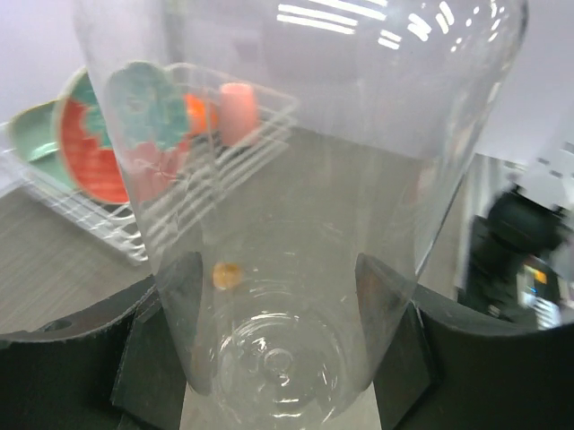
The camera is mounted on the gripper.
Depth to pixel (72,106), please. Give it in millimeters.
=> About 430 mm from the camera.
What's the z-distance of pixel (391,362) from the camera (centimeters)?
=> Approximately 10.2 cm.
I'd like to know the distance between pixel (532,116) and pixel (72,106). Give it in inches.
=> They're about 29.3 in apart.
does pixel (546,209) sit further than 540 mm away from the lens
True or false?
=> false
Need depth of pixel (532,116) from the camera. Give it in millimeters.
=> Maybe 636 mm.
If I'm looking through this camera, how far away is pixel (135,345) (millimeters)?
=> That's 80 mm.
